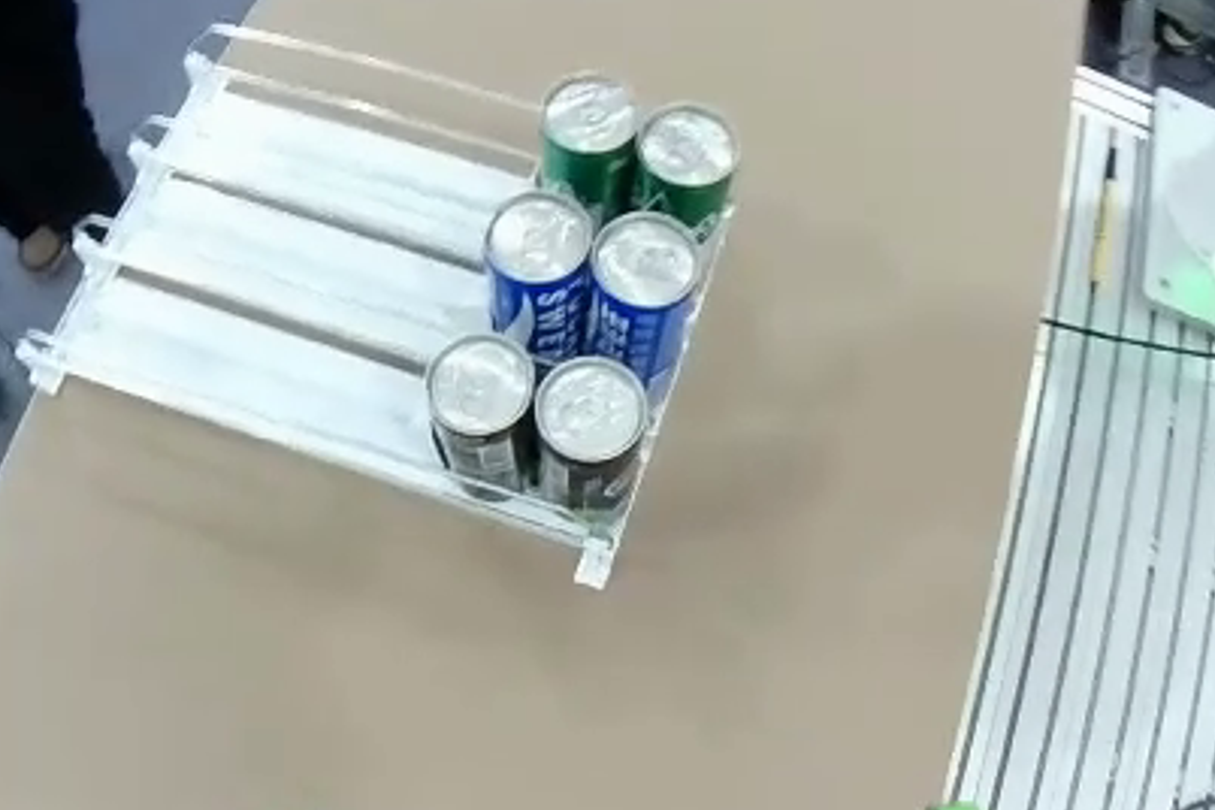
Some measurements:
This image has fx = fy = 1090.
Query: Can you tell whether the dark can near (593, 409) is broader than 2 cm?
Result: Yes.
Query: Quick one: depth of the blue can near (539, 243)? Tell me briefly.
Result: Somewhere near 50.7 cm.
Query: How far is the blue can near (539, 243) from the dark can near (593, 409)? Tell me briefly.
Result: I'd say 8.4 cm.
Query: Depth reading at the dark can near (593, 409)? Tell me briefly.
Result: It's about 50.3 cm away.
